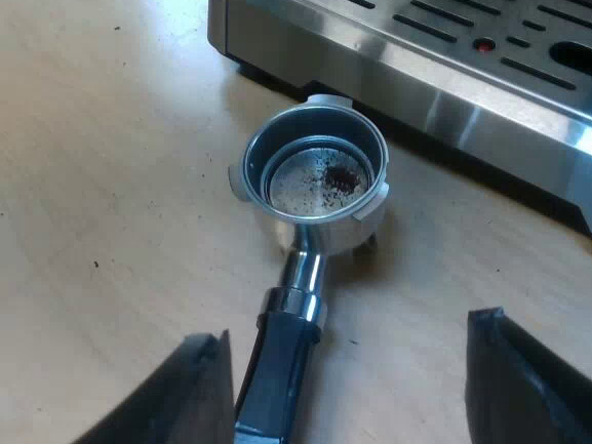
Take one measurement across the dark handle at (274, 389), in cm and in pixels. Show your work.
True size: about 2.1 cm
Edges: (244, 382), (299, 396)
Size in pixels = sqrt((299 - 244)^2 + (396 - 382)^2) = 57 px
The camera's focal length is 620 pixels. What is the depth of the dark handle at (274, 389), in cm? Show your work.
Depth = focal length * true size / size in pixels = 620 * 2.1 / 57 = 22.8 cm
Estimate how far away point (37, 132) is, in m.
0.361
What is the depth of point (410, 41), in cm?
30.6
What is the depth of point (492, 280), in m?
0.287
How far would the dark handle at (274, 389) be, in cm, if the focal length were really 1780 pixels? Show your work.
Depth = focal length * true size / size in pixels = 1780 * 2.1 / 57 = 65.6 cm
